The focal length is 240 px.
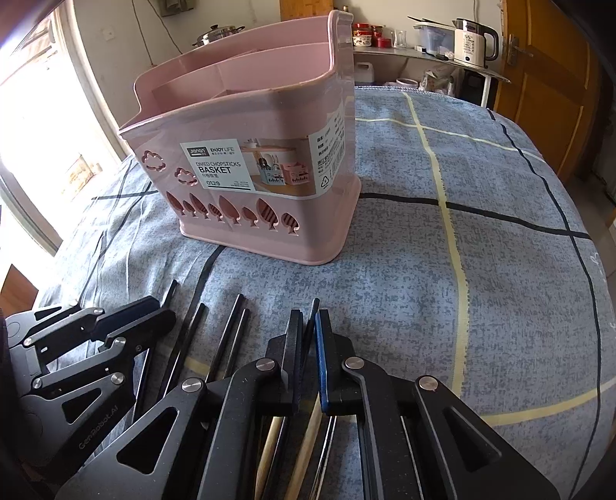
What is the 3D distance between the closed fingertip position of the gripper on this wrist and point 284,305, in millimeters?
19

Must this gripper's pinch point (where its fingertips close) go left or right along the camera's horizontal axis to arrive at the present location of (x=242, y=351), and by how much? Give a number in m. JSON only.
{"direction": "left", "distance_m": 0.038}

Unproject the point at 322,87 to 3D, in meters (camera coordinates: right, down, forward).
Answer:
(0.006, -0.064, 0.071)

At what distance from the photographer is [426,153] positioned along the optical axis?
0.204 m

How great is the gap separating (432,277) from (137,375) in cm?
20.9

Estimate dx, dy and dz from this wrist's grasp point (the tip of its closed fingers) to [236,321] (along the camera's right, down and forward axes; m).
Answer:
(-0.044, 0.002, 0.007)

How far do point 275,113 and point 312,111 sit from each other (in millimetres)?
14

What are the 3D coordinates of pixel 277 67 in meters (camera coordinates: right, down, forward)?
(-0.015, -0.098, 0.092)

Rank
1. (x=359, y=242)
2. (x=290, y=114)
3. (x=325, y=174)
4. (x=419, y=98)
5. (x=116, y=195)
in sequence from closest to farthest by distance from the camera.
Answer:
(x=290, y=114) → (x=325, y=174) → (x=359, y=242) → (x=116, y=195) → (x=419, y=98)

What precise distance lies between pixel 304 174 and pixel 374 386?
88 millimetres

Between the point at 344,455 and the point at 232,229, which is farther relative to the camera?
the point at 232,229

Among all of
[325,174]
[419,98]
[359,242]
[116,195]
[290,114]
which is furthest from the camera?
[419,98]

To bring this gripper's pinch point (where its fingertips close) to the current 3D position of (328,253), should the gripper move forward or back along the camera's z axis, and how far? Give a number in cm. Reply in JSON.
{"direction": "forward", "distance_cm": 2.1}

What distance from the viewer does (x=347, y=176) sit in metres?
0.149

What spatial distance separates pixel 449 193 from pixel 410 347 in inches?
5.31

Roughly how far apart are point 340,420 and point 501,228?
0.180 meters

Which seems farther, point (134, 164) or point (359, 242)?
point (134, 164)

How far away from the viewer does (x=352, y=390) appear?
0.069 metres

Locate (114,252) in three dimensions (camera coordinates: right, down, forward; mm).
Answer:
(-205, -7, 193)

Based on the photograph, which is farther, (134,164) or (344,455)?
(134,164)

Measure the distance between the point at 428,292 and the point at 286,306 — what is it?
3.35 inches

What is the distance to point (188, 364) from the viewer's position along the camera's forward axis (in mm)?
123

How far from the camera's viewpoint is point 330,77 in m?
0.073

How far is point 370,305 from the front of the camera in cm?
13.0

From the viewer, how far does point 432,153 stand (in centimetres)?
20.3

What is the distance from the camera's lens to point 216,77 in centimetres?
10.4

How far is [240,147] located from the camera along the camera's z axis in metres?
0.095
